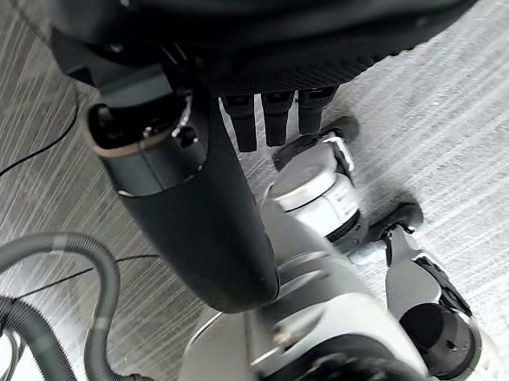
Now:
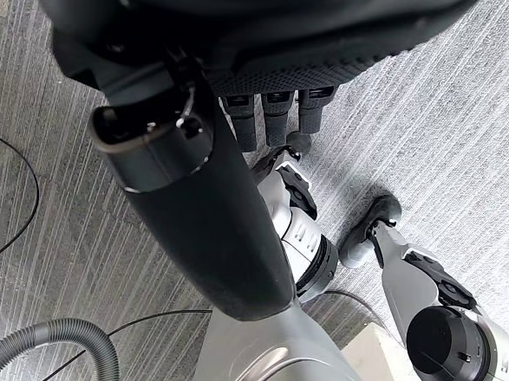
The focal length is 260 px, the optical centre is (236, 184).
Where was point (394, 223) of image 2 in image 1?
[411, 231]
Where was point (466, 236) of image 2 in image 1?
[475, 263]
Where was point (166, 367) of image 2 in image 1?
[150, 306]
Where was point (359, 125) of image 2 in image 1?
[412, 127]
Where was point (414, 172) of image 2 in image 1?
[448, 189]
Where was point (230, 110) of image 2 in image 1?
on the gripper
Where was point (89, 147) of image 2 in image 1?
hidden
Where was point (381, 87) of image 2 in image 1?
[447, 95]
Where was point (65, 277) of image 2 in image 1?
[79, 199]
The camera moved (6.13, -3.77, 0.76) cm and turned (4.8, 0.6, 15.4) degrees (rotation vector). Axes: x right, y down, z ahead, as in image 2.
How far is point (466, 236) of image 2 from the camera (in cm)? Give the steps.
In image 1: (475, 263)
Lens distortion: small
Corrected for the turn = (475, 263) rotated by (-4.8, -0.6, -15.4) degrees = (490, 219)
Shift in x = 490 - 466 = 24 px
Pixels from centre = 490 - 236 = 254 px
Depth = (focal length · move right - pixels from centre · move ahead) / shift = (260 · 6.13 - 254 · 0.76) / 24 = (1593.8 - 193.04) / 24 = 1400.76 / 24 = 58.4 cm
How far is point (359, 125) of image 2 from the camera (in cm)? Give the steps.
In image 1: (412, 127)
Lens distortion: small
Corrected for the turn = (412, 127) rotated by (-4.8, -0.6, -15.4) degrees = (386, 107)
Shift in x = 386 - 359 = 27 px
Pixels from centre = 386 - 236 = 150 px
Depth = (focal length · move right - pixels from centre · move ahead) / shift = (260 · 6.13 - 150 · 0.76) / 27 = (1593.8 - 114) / 27 = 1479.8 / 27 = 54.8 cm
